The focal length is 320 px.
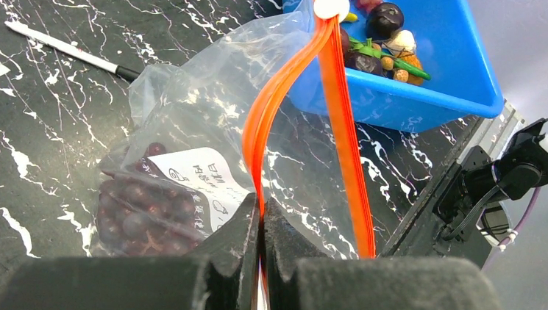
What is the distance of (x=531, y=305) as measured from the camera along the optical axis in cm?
50.1

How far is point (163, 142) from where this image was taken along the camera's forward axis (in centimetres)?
35.9

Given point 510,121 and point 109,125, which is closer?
point 109,125

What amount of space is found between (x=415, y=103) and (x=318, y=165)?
15.0 centimetres

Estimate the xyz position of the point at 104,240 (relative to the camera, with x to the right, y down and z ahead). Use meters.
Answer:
(-0.165, 0.083, 0.301)

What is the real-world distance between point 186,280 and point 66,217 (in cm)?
32.2

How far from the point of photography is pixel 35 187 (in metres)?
0.29

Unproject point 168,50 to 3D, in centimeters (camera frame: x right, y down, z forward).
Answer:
(-13.8, -13.7, 41.5)

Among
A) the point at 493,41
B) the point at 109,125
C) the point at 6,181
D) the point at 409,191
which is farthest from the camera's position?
the point at 493,41

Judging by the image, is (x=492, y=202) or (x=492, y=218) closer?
(x=492, y=202)

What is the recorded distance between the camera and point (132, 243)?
12.44 inches

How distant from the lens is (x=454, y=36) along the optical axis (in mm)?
518

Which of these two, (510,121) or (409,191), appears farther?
(510,121)

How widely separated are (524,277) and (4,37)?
2.617ft

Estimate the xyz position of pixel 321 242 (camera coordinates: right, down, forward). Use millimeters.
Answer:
(58, 110, 395)

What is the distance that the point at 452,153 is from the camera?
56.9 cm

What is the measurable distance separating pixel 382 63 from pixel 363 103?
113 millimetres

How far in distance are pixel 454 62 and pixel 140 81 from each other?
1.540 feet

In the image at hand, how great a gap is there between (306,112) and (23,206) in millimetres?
350

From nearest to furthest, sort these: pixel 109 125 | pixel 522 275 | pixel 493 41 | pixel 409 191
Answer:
pixel 109 125
pixel 409 191
pixel 522 275
pixel 493 41

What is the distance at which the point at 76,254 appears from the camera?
0.29 m

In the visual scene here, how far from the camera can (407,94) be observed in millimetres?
382

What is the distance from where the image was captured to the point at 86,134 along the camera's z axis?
1.090 ft
